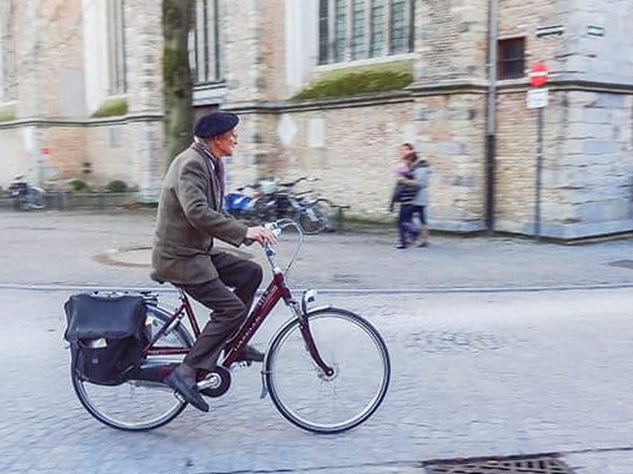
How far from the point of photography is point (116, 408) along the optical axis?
481 centimetres

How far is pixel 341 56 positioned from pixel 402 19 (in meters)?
2.36

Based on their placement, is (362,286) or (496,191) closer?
(362,286)

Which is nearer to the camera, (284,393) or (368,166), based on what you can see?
(284,393)

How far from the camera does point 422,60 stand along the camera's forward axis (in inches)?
604

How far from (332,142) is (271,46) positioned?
3.43m

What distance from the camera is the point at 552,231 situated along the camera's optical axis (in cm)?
1381

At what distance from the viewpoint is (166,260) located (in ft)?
14.6

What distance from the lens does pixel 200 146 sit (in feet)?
14.7

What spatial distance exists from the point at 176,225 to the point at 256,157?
15.6m

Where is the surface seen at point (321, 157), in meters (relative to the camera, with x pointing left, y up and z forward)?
(-0.13, 1.98, 18.65)

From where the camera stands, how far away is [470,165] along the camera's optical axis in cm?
1462

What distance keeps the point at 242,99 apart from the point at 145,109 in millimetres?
5141

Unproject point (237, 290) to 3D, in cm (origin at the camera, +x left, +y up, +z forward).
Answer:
(48, -33, 459)

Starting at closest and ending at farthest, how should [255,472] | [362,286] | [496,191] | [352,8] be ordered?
[255,472] → [362,286] → [496,191] → [352,8]

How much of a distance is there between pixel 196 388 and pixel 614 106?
1215 cm

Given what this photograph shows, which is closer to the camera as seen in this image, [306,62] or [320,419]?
[320,419]

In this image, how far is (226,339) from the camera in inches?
177

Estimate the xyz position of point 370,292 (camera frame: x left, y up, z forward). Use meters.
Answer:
(-0.68, -0.70, 9.34)

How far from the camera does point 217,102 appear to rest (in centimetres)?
2210

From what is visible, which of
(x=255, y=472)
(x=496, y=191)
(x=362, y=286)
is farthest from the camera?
(x=496, y=191)

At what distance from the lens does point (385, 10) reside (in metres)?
17.9

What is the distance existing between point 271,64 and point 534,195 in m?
8.69
